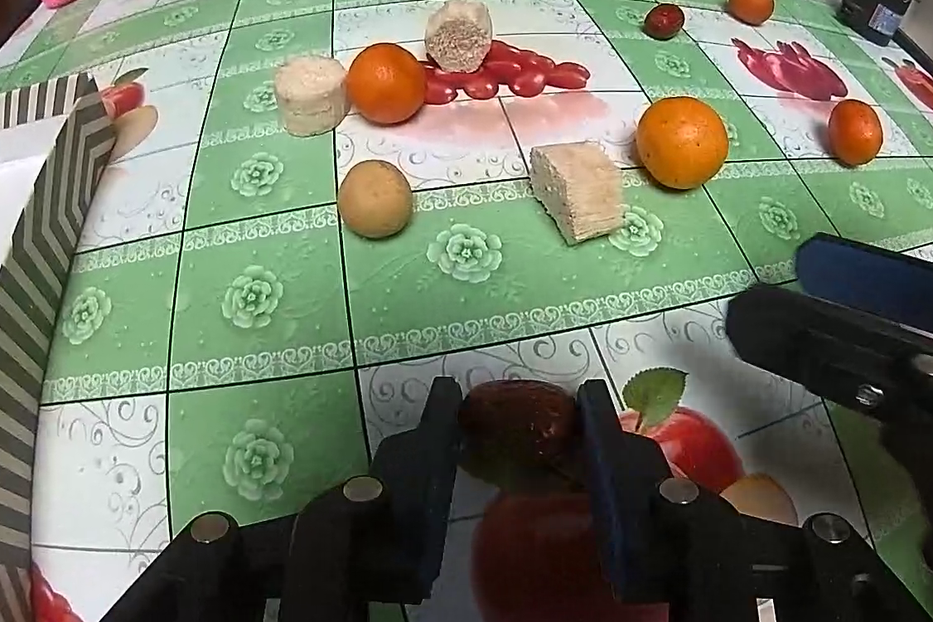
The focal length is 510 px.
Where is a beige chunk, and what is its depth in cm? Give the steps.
Location: (575, 180)
Opposite edges: (572, 143), (581, 240)
Apparent size = √((581 − 572)² + (240 − 143)²) = 97 px
Actual size ≈ 3.1 cm
Distance = focal length × actual size ÷ apparent size = 510 × 3.1 ÷ 97 = 16.3 cm
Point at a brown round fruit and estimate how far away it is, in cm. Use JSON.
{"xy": [663, 19], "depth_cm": 24.2}
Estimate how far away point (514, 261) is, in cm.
16.0
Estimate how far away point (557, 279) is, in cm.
15.8
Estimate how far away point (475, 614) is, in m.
0.101
